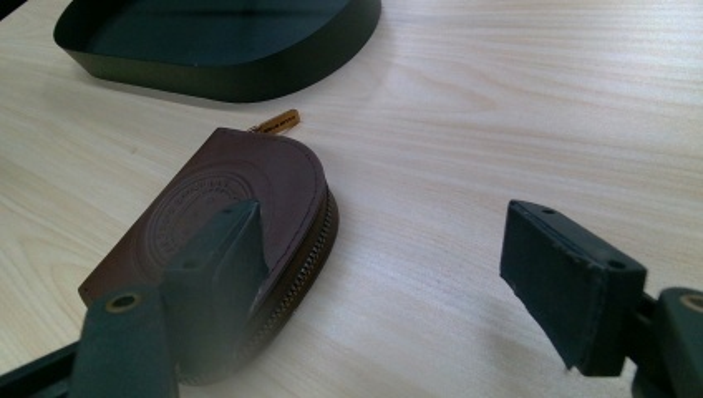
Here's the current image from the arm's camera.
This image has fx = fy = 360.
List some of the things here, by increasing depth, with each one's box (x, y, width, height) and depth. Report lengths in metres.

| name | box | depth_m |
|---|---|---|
| brown leather pouch | [80, 128, 258, 238] | 0.143 |
| dark green tray | [55, 0, 326, 103] | 0.269 |

